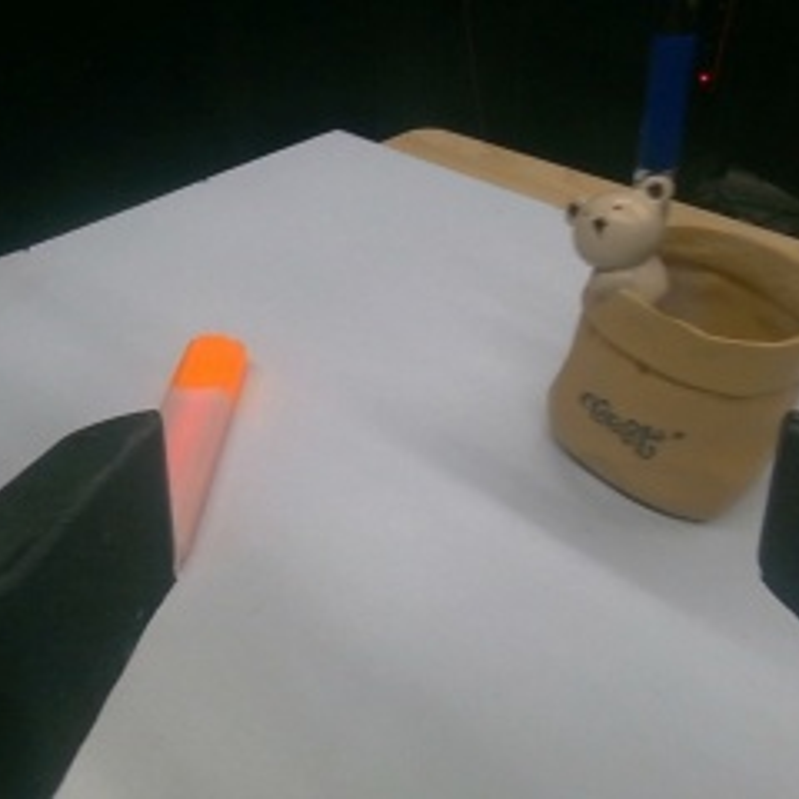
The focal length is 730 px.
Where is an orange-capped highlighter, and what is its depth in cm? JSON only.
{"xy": [201, 391], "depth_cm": 28.8}
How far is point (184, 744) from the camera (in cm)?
19.4
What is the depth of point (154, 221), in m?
0.44
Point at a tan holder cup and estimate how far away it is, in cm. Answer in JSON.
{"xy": [677, 387], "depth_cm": 22.2}
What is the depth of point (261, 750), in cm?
19.3
